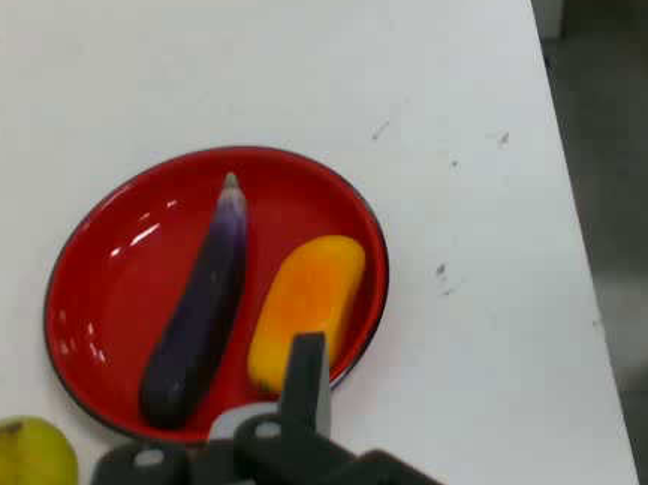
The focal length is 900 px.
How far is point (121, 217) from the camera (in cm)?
68.5
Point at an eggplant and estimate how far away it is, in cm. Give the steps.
Location: (186, 358)
Edges: (183, 296), (234, 318)
Apparent span = sqrt((234 - 183)^2 + (318 - 296)^2) = 56 px
Real span: about 3.8 cm
Distance = focal length * real span / apparent span = 900 * 3.8 / 56 = 61.1 cm
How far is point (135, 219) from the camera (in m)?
0.69
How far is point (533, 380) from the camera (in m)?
0.60
